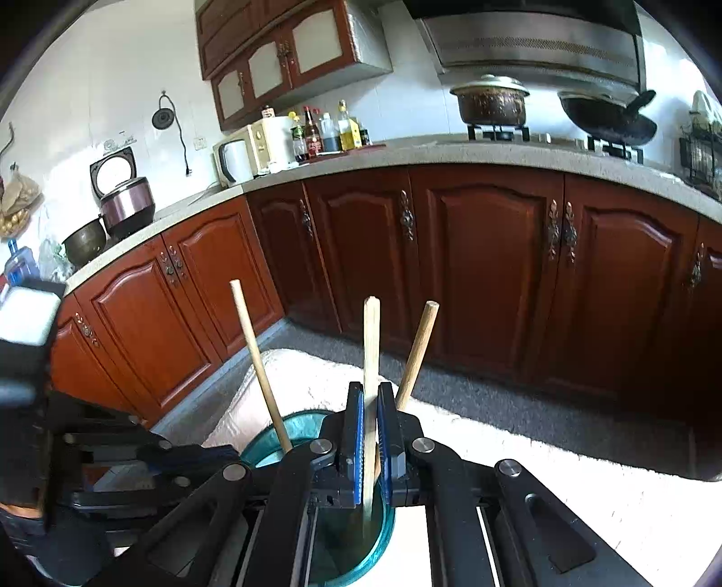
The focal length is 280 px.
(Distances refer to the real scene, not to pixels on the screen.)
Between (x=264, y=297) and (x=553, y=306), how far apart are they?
1210 millimetres

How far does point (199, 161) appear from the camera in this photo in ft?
4.073

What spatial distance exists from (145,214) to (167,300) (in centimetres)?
37.2

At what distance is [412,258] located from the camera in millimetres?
807

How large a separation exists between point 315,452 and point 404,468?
2.7 cm

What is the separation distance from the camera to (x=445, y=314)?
85.3 cm

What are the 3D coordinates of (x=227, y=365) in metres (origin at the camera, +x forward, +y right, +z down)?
(1.207, -0.650, 0.207)

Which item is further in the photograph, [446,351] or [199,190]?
[199,190]

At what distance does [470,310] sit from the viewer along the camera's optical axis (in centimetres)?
79.3

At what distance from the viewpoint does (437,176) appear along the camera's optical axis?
0.614 meters

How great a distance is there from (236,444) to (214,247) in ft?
3.205

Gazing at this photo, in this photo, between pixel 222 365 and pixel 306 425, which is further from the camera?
pixel 222 365

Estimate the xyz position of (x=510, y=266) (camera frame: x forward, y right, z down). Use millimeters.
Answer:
(640, 380, -142)

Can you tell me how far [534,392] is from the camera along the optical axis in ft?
2.774

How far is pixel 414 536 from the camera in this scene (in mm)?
199

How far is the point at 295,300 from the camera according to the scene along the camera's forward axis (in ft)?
4.251

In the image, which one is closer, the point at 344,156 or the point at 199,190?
the point at 344,156

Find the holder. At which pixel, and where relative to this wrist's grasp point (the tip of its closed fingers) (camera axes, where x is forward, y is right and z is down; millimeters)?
(265, 440), offset (50, -72, 49)

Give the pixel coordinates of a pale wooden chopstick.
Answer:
[372, 343]
